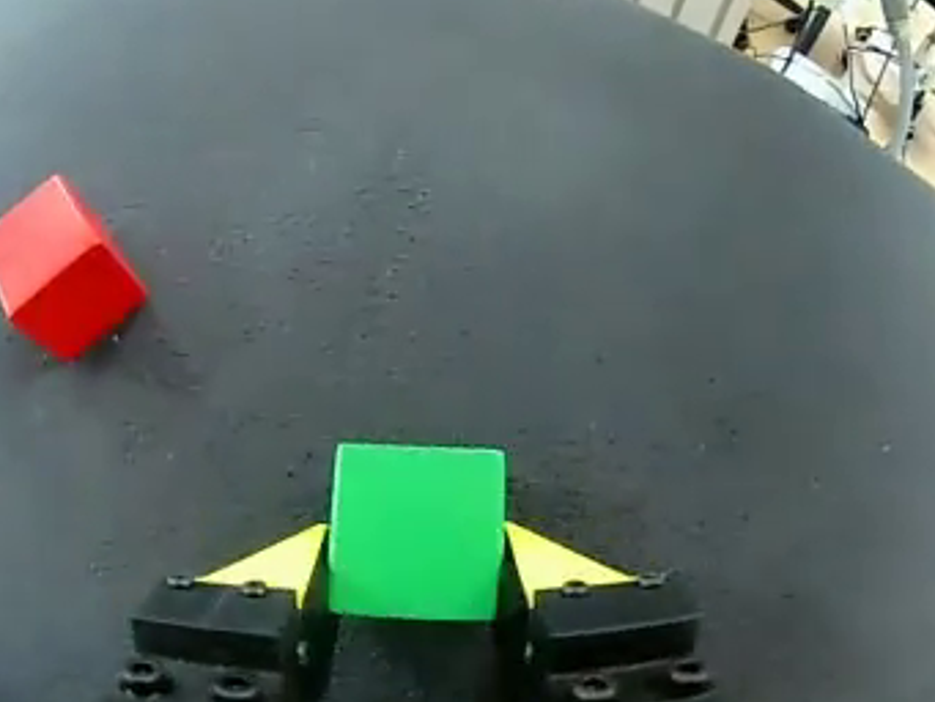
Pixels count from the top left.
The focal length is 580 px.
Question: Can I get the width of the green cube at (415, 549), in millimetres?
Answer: Maybe 28 millimetres.

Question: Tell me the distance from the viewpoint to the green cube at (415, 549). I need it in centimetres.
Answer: It's roughly 9 centimetres from the lens.

